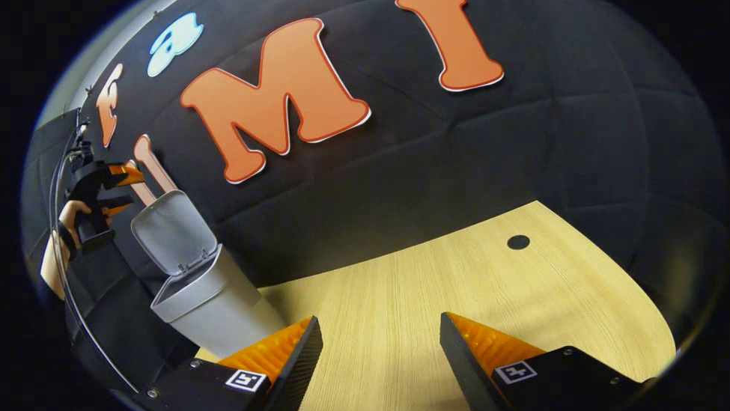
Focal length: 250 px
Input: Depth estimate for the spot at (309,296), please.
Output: 58.7 cm
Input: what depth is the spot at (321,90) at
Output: 40.3 cm
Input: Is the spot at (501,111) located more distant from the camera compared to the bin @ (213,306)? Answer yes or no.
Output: yes
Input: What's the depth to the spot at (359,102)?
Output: 42.0 cm
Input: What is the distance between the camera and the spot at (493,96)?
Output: 39.9 cm
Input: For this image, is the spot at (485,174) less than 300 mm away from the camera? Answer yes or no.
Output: no
